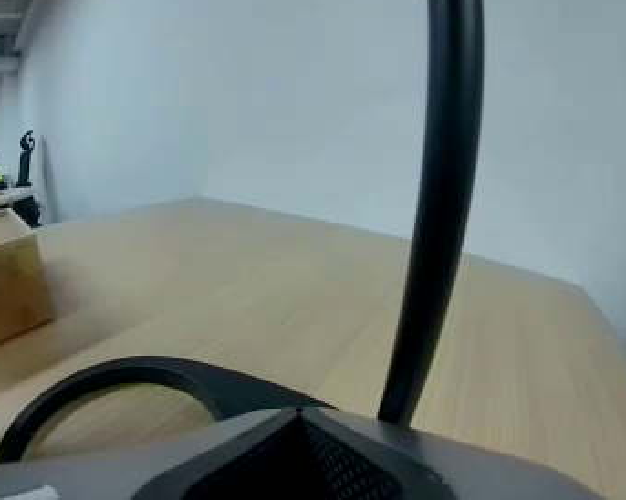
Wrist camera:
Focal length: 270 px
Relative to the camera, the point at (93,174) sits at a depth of 127.6 cm.
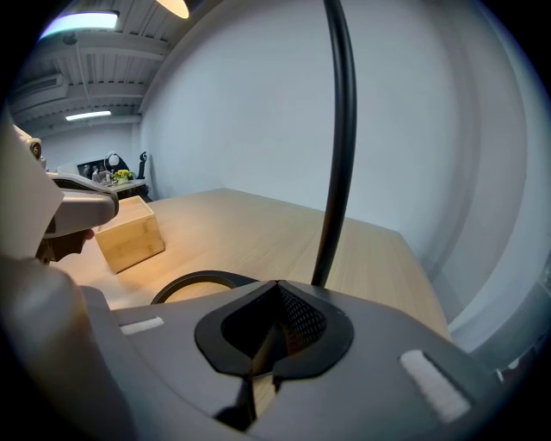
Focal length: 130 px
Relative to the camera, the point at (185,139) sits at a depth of 99.0 cm.
